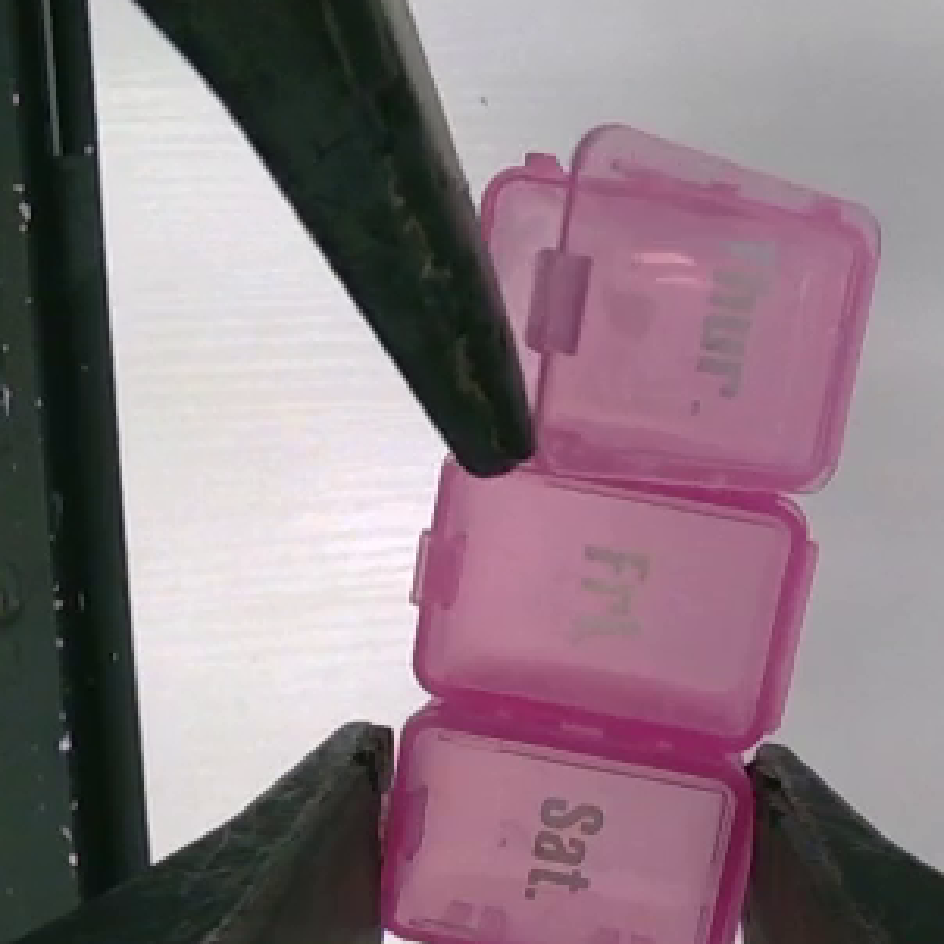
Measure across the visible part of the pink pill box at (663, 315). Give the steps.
Physical size ≈ 3.2 cm
Edges: (631, 480), (696, 152)
Size in pixels = sqrt((696 - 631)^2 + (480 - 152)^2) = 334 px
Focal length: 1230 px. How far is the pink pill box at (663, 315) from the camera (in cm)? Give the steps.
Distance from the camera = focal length * physical size / size in pixels = 1230 * 3.2 / 334 = 11.8 cm
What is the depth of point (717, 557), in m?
0.124
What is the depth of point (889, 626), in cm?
31.0
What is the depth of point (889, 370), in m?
0.306
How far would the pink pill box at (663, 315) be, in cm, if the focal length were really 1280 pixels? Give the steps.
Distance from the camera = focal length * physical size / size in pixels = 1280 * 3.2 / 334 = 12.3 cm
